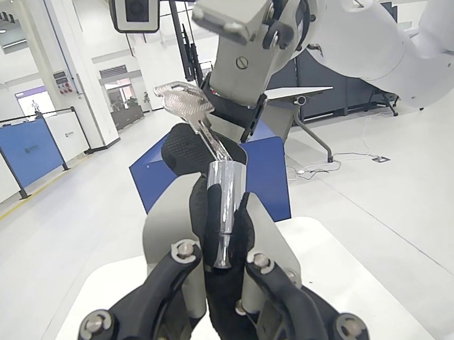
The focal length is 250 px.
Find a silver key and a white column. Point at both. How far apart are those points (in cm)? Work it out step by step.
Silver key: at (186, 101), depth ~ 13.4 cm
White column: at (45, 14), depth ~ 422.7 cm
Difference across the image ~ 459.8 cm
Depth difference = 422.7 - 13.4 = 409.3 cm
Total distance = sqrt(difference across the image**2 + depth difference**2) = sqrt(459.8**2 + 409.3**2) = 615.6 cm
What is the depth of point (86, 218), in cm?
249.3
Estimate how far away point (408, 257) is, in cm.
125.4
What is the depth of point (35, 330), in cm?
127.8
